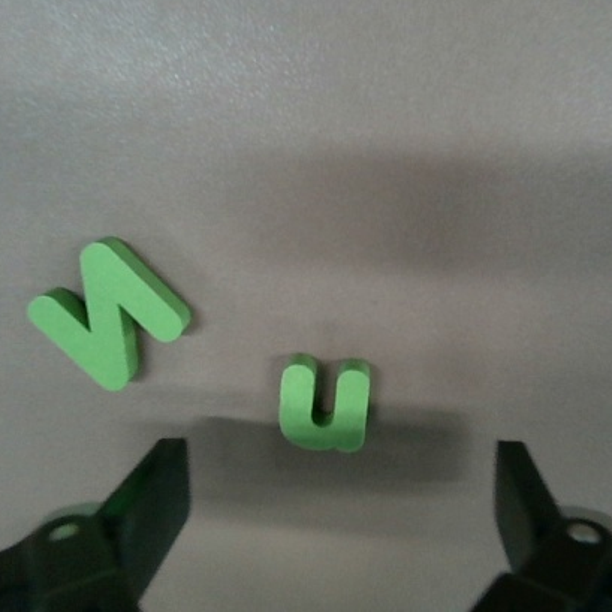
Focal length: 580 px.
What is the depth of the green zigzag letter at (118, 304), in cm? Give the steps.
Physical size: about 3.1 cm
Edge pixels: (69, 355), (151, 272)
Size in the image = sqrt((151 - 69)^2 + (355 - 272)^2) = 117 px
Depth = focal length * physical size / size in the image = 580 * 3.1 / 117 = 15.4 cm
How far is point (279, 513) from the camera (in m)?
0.170
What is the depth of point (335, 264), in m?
0.153
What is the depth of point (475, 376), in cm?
16.0
